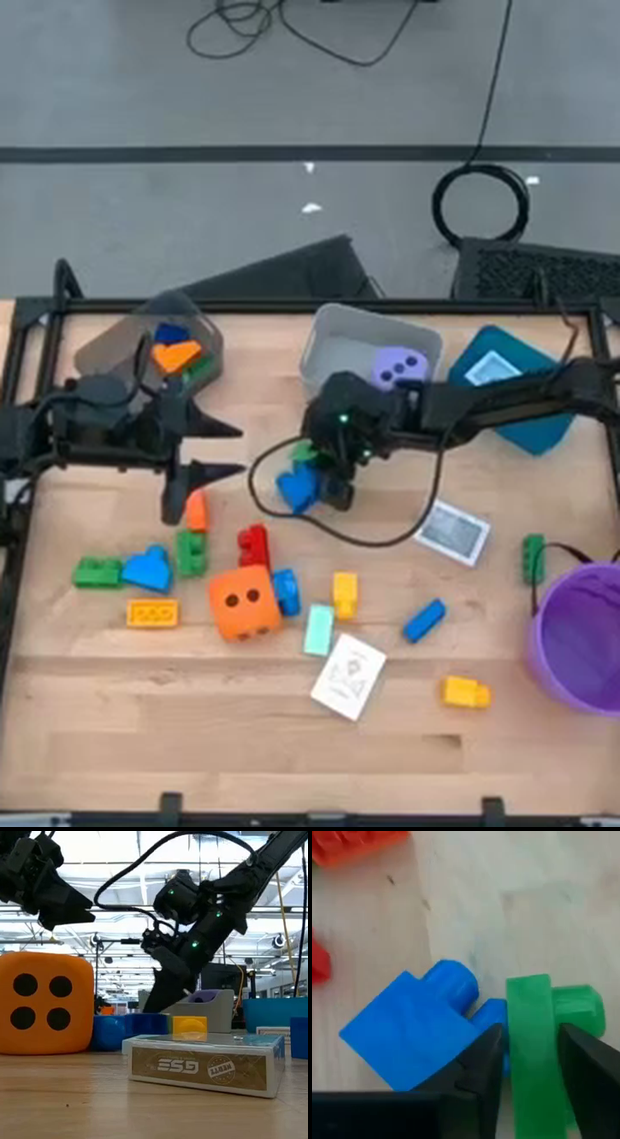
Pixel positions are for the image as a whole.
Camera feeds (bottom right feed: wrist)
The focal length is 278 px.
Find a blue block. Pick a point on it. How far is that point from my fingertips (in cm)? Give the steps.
Where the fingertips would meet: at (530, 1033), depth ≈ 10.9 cm
Blue block: at (413, 1036), depth ≈ 11.0 cm
Ahead = object depth − fingertip depth = 11.0 − 10.9 = 0.1 cm
Right of the fingertips ≈ -4.6 cm
Down from the fingertips ≈ 0.2 cm
Total distance = √(ahead² + right² + down²) = √(0.1² + (-4.6)² + 0.2²) = 4.6 cm
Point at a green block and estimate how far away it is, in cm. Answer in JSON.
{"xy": [533, 1040], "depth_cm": 10.3}
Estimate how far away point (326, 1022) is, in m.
0.144
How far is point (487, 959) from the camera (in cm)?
14.7
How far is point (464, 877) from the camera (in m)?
0.163
